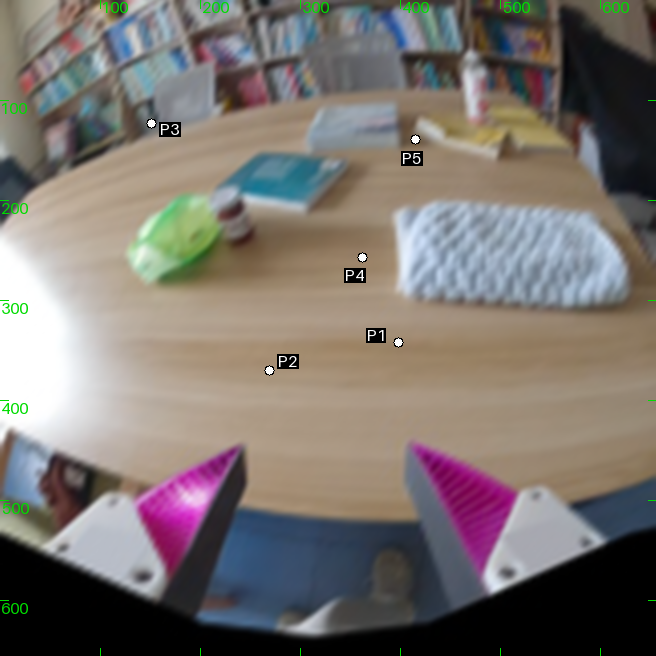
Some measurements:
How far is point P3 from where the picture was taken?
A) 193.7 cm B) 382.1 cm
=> A
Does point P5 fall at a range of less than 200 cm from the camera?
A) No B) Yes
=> B
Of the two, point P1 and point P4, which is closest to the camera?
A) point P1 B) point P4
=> A
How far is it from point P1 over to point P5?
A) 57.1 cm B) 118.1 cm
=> A
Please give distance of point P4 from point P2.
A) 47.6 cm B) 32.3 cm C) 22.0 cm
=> C
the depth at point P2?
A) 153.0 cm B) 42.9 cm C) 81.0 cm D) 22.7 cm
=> B
